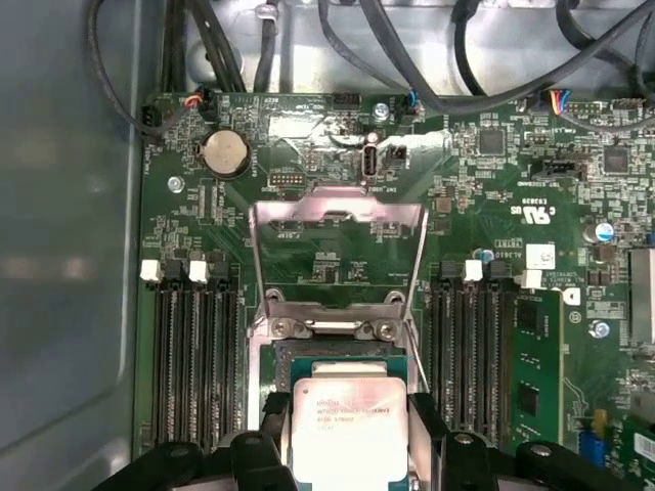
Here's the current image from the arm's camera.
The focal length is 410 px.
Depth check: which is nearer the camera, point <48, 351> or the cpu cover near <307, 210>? point <48, 351>
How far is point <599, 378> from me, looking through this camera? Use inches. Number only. 7
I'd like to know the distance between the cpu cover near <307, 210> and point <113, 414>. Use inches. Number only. 5
